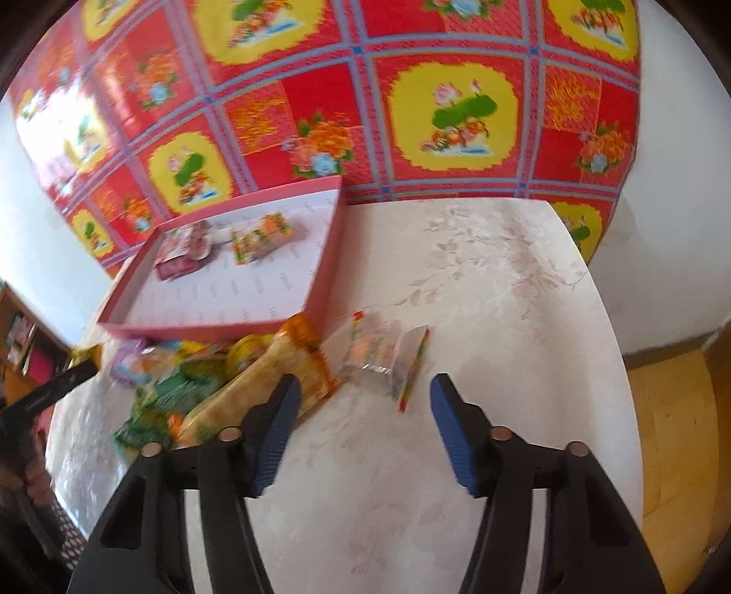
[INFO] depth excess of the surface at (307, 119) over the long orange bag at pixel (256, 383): 3.1 inches
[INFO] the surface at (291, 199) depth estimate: 11.0 inches
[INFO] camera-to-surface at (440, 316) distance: 6.9 inches
